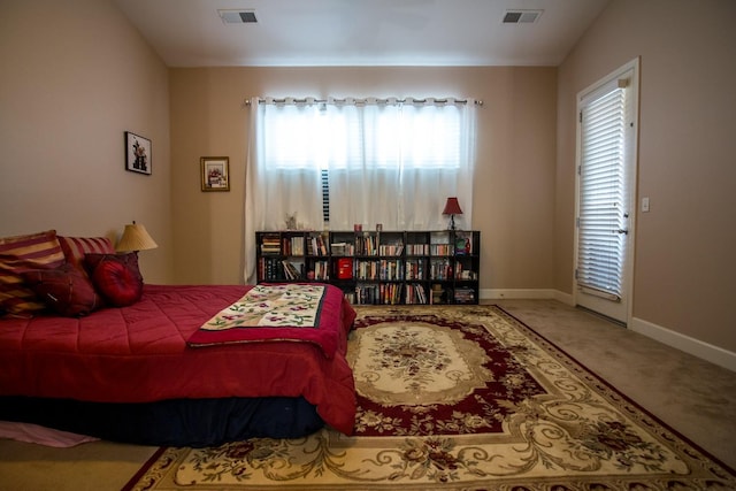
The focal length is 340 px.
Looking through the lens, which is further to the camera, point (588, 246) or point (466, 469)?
point (588, 246)

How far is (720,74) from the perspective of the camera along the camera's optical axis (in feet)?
7.94

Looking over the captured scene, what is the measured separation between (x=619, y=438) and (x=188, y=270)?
4.61m

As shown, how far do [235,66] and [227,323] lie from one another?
154 inches

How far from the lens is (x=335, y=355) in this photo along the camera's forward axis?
5.70 feet

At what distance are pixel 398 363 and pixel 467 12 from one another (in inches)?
140

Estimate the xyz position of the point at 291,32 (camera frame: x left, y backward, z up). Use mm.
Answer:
(861, -3848, 2395)

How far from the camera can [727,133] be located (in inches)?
93.7

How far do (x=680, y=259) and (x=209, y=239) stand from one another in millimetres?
4893

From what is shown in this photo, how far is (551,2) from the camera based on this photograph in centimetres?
346

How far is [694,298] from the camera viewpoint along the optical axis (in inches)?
103

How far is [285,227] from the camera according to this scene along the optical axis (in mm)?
4426

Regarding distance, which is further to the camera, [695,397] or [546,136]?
[546,136]

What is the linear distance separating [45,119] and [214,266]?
7.57 feet

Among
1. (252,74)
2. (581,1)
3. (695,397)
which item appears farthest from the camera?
(252,74)

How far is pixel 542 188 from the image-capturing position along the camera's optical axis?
453cm

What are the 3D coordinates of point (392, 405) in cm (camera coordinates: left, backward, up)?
(-14, -191, -89)

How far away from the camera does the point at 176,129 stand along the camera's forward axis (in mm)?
4406

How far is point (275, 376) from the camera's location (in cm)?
153

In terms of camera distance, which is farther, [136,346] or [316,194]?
[316,194]

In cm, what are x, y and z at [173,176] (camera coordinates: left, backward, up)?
(253, -444, 90)

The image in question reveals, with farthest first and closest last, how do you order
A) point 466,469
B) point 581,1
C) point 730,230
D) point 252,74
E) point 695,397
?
point 252,74, point 581,1, point 730,230, point 695,397, point 466,469

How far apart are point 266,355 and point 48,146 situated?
2.58 m
